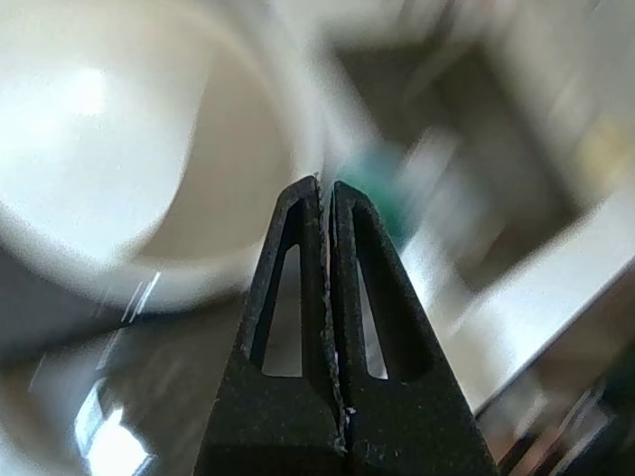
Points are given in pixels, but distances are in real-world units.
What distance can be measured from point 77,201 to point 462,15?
2.553ft

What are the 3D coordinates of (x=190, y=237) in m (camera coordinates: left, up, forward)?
(0.103, 0.001, 0.464)

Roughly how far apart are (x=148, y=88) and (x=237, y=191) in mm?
109

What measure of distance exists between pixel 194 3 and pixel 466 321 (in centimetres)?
48.8

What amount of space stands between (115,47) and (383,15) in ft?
1.882

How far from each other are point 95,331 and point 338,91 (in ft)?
1.832

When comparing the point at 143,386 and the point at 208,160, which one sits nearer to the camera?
the point at 143,386

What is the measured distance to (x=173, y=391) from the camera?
0.266 metres

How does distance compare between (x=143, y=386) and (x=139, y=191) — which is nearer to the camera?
(x=143, y=386)

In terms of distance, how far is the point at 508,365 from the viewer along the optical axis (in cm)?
72.0

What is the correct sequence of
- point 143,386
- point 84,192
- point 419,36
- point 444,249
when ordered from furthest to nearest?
point 419,36
point 444,249
point 84,192
point 143,386

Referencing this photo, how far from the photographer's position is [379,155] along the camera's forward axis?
76.9 cm

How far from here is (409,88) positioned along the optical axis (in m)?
0.871

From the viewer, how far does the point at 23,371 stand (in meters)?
0.243

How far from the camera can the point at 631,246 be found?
96.1 cm

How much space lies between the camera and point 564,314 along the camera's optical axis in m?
0.814

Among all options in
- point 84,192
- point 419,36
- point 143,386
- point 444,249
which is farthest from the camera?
point 419,36

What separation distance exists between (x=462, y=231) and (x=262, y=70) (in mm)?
453

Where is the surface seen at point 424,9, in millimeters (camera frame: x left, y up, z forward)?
(-172, 371, 964)

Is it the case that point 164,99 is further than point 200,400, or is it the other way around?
point 164,99

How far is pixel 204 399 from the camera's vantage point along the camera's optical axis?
0.904 ft

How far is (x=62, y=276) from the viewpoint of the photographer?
0.928ft

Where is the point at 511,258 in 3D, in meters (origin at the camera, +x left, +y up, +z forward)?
(-0.259, -0.028, 0.821)
